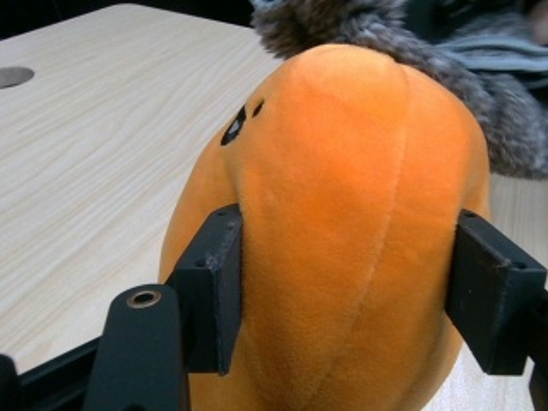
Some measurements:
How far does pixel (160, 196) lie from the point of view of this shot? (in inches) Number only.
10.2

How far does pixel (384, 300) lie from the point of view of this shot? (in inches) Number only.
3.1

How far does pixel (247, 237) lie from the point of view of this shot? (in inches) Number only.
3.4

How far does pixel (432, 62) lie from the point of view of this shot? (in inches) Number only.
4.9

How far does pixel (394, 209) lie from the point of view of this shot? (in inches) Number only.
3.0

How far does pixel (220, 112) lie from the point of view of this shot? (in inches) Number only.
13.3

